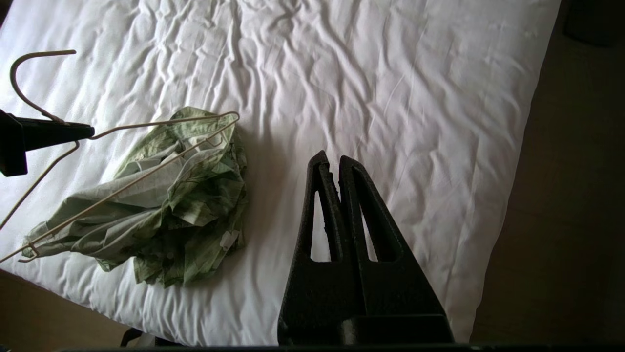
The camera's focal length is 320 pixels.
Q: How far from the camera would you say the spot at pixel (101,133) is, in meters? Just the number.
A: 0.654
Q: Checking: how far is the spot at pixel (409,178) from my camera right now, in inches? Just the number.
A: 21.7
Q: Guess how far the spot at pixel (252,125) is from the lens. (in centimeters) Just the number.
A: 61.1
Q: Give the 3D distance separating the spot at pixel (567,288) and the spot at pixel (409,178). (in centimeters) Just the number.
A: 90.3
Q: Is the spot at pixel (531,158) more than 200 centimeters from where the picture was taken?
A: No
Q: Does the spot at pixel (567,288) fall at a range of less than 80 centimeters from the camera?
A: No
